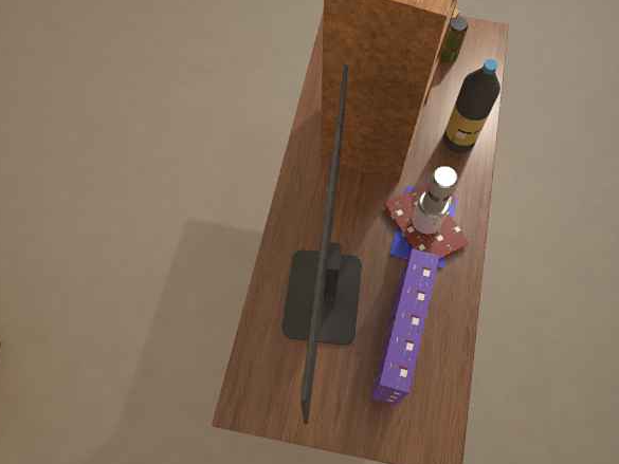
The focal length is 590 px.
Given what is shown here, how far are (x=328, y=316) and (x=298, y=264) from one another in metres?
0.15

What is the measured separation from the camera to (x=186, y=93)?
274.5 centimetres

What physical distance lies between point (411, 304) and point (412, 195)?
0.38 metres

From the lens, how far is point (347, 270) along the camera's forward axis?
142.7 cm

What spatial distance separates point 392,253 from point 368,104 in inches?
14.75

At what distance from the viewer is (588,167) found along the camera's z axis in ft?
8.49

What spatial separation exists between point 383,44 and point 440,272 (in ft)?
1.93

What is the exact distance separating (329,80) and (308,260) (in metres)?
0.43

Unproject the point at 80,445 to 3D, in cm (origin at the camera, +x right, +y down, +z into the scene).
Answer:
(-80.9, 75.9, 215.6)

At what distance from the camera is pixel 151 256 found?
2435 millimetres

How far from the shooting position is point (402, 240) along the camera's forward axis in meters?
1.45

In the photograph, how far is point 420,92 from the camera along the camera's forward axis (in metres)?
1.18

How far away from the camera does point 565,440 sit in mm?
2143

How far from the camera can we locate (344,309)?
139.0 cm

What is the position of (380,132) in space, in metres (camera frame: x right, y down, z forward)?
(0.164, -0.229, 1.357)

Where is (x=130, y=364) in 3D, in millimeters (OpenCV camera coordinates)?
(-668, 496, 2267)

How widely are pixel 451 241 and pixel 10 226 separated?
188.7cm

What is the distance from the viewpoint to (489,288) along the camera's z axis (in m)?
2.37
